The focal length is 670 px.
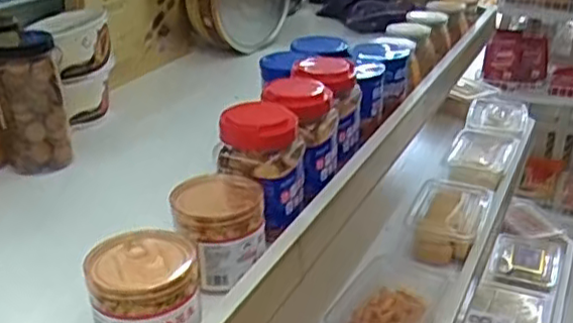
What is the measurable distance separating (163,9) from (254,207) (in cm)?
98.0

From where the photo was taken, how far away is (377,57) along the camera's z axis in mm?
1090

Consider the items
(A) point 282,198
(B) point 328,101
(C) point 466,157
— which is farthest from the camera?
(C) point 466,157

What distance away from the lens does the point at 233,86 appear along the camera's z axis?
1.41 metres

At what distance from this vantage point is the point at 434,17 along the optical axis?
1.47 m

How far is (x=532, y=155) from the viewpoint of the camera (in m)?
2.75

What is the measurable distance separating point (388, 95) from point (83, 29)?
0.54 metres

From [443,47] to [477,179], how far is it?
352 millimetres

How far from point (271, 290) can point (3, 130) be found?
0.55 m

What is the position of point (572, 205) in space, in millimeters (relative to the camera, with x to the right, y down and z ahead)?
(1109, 170, 2576)

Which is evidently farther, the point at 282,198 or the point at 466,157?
the point at 466,157

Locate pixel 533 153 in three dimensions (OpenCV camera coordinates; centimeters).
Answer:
(102.6, -3.2, 277.0)

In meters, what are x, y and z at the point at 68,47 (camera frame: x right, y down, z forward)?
(-0.380, -0.197, 1.178)

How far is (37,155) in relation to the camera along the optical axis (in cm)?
102.0

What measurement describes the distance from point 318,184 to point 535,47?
207.2 cm

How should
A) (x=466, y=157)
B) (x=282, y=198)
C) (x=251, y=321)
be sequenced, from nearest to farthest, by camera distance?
(x=251, y=321) < (x=282, y=198) < (x=466, y=157)

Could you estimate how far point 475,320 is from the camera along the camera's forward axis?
1.56 m

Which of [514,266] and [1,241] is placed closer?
[1,241]

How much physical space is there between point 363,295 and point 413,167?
1.961 feet

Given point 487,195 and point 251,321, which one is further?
point 487,195

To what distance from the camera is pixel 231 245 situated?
69.6 centimetres

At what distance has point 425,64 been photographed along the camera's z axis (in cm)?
153.6

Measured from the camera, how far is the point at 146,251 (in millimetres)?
640
